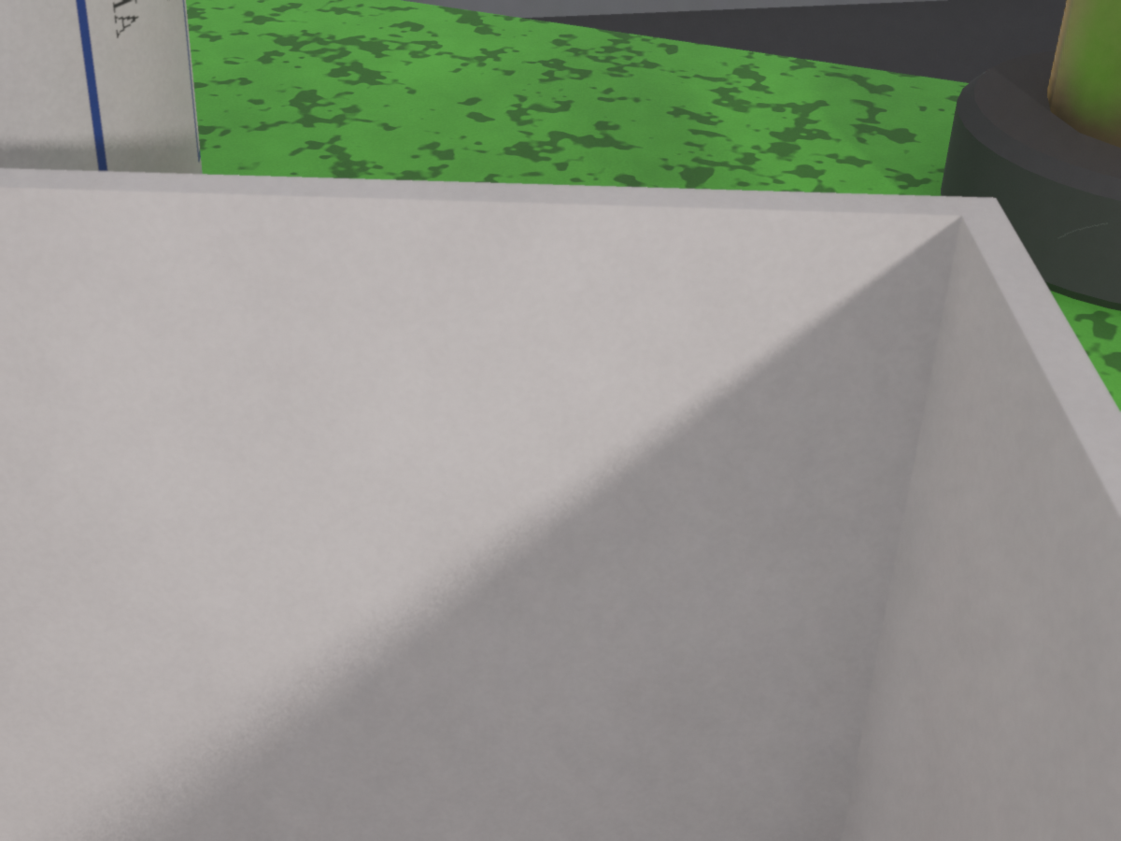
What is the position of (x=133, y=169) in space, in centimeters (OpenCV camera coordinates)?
(-6.0, -3.5, 21.7)

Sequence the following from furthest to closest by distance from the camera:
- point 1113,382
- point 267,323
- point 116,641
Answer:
1. point 1113,382
2. point 116,641
3. point 267,323

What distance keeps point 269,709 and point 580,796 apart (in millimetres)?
42

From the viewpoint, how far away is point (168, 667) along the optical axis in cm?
19.2

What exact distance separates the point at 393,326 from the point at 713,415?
3.7 centimetres

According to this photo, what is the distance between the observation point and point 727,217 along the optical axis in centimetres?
16.0

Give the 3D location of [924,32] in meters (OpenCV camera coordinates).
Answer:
(0.658, -0.702, 2.808)

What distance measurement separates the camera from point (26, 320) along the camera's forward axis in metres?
0.165

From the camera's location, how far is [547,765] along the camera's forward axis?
20.2 centimetres

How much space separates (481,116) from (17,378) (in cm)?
34.1

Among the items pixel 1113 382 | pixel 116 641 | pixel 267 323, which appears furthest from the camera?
pixel 1113 382

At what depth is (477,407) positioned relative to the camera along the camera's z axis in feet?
0.564

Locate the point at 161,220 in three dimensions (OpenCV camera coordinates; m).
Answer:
(-0.041, -0.021, 0.159)

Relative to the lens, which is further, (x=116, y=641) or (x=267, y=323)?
(x=116, y=641)

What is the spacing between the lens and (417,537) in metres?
0.182

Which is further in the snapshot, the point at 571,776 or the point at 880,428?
the point at 571,776

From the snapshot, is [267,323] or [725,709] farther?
[725,709]

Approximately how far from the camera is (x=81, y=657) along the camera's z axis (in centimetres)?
19.1

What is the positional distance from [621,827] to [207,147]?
0.314m

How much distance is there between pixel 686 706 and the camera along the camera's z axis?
0.644 feet

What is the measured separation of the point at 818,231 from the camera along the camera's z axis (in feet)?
0.527

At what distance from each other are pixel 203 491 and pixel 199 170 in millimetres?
79
